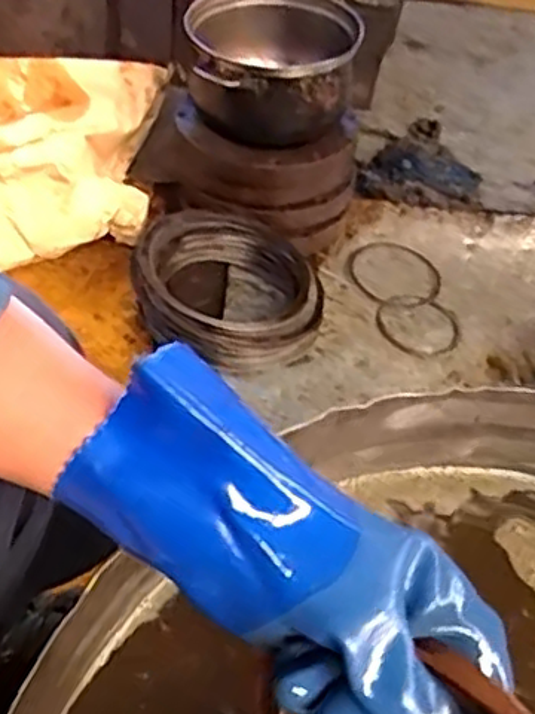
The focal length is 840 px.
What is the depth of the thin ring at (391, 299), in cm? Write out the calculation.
Opposite edges: (345, 274), (440, 274)
Physical size ~ 12.5 cm
Size in the image = 440 - 345 = 95 px
Depth = focal length * physical size / size in the image = 840 * 12.5 / 95 = 110.5 cm
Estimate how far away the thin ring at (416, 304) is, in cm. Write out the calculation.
Opposite edges: (375, 324), (460, 324)
Physical size ~ 10.6 cm
Size in the image = 460 - 375 = 85 px
Depth = focal length * physical size / size in the image = 840 * 10.6 / 85 = 104.8 cm
